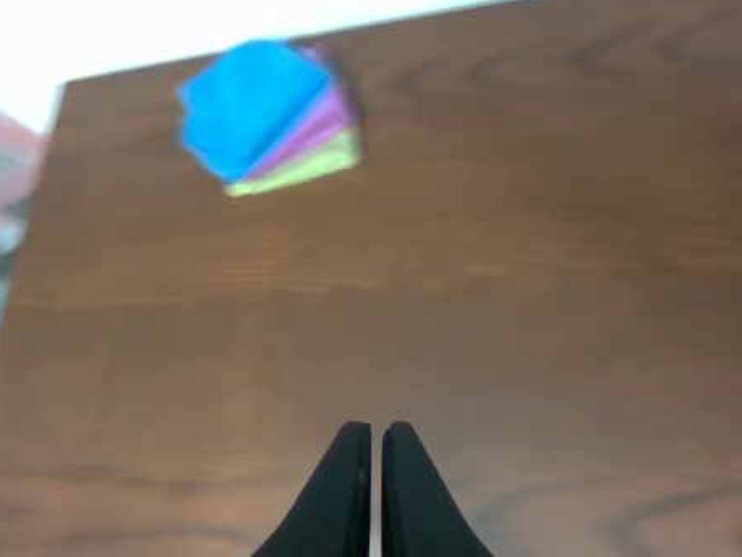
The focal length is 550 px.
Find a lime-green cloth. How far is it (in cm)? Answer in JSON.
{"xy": [333, 156], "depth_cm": 61.0}
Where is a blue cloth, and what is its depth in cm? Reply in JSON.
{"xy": [253, 94], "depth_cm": 59.0}
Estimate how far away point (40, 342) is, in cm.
65.6
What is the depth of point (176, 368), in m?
0.59
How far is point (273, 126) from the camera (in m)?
0.58
